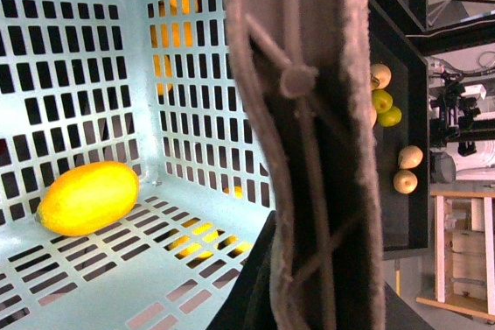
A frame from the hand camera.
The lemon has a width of 5.5 cm.
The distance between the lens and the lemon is 28.1 cm.
